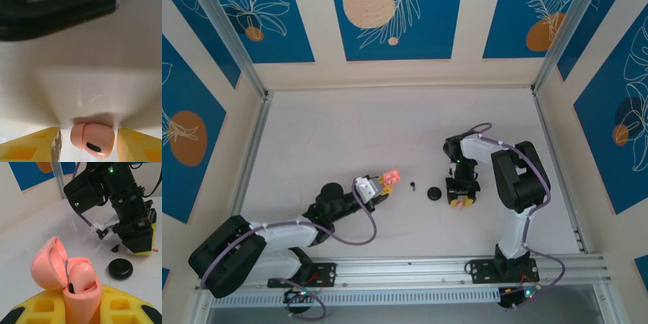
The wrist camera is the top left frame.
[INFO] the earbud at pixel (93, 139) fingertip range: 1.5 centimeters
